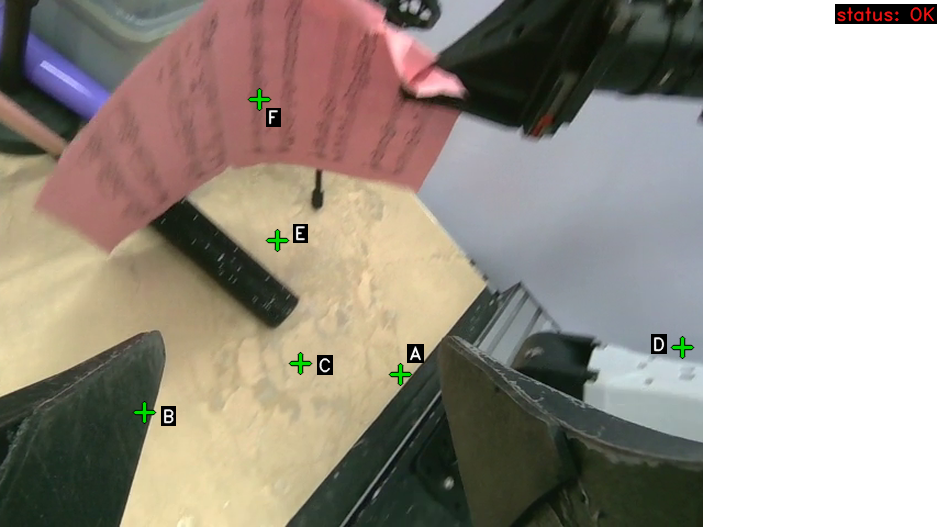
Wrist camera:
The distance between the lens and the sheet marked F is twenty-nine centimetres.
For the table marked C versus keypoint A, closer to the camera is the table marked C.
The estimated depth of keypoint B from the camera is thirteen centimetres.
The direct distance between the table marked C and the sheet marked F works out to twenty-four centimetres.
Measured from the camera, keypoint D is sixty-five centimetres away.
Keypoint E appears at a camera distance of fifty centimetres.
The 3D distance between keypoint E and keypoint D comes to fifty-six centimetres.
